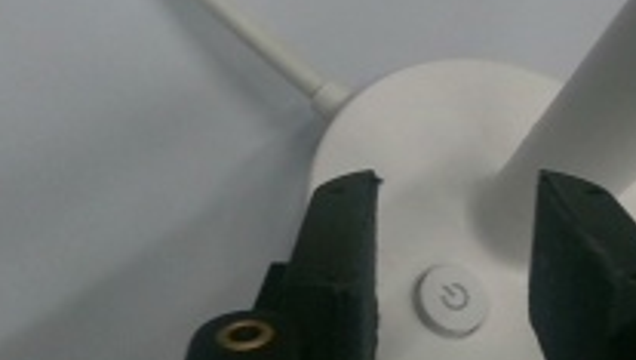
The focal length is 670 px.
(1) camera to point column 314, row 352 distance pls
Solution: 7.6 cm
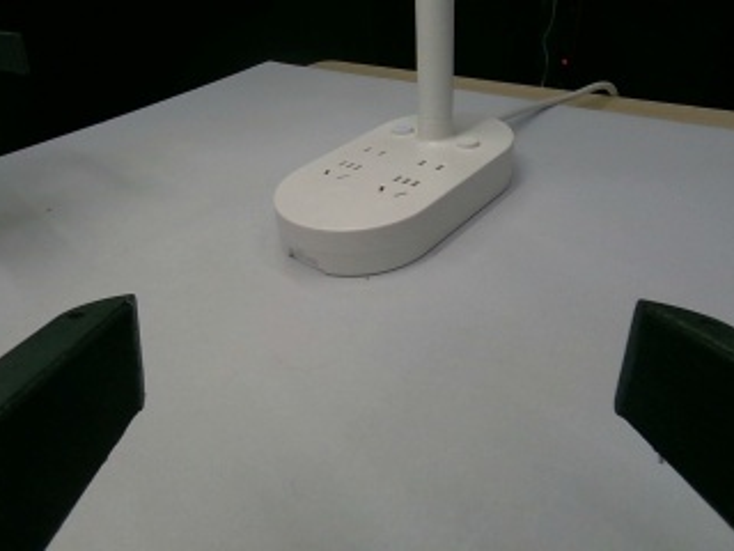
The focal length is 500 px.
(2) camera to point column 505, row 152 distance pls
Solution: 31.5 cm
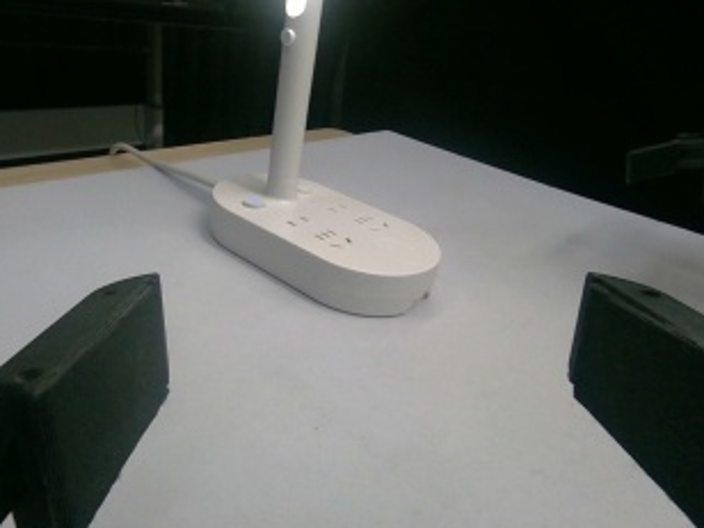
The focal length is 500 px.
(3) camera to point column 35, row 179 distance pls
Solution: 44.1 cm
